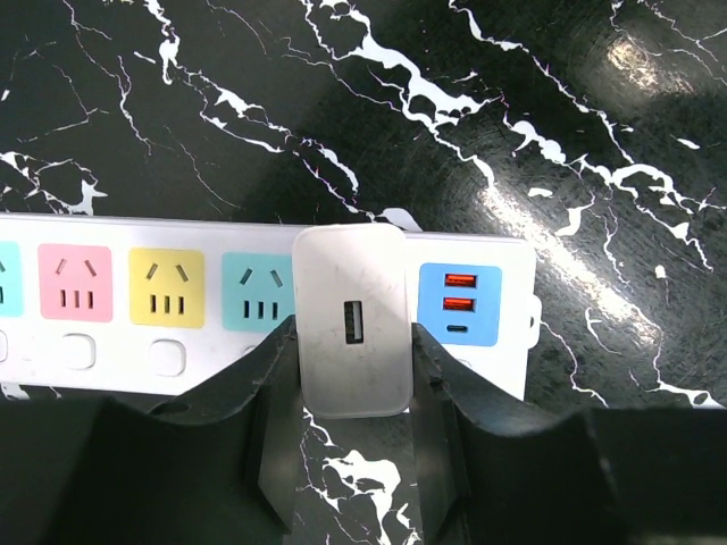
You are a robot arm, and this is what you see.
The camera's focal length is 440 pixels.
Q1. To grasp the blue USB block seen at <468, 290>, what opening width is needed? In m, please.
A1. ~0.034 meters

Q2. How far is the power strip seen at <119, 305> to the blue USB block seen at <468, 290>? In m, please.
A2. ~0.151 meters

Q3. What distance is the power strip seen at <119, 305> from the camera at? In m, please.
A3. ~0.193 meters

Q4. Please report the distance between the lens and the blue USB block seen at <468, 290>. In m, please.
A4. ~0.183 meters

